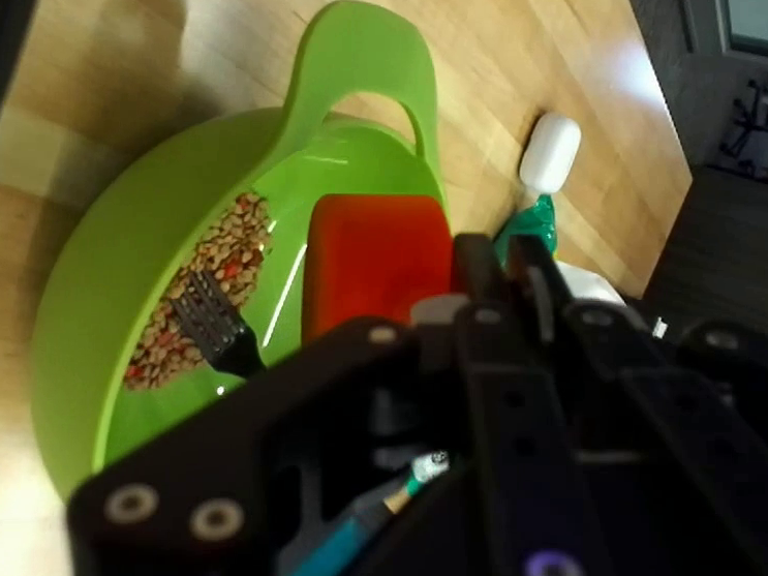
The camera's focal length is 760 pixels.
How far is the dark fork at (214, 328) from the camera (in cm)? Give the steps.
Real size ~ 2.4 cm
Edge pixels: (195, 343), (239, 310)
Apparent size = sqrt((239 - 195)**2 + (343 - 310)**2) = 55 px
Distance = focal length * real size / apparent size = 760 * 2.4 / 55 = 33.2 cm
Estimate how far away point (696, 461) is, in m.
0.087
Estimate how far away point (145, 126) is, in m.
0.300
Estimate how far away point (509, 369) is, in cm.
10.5
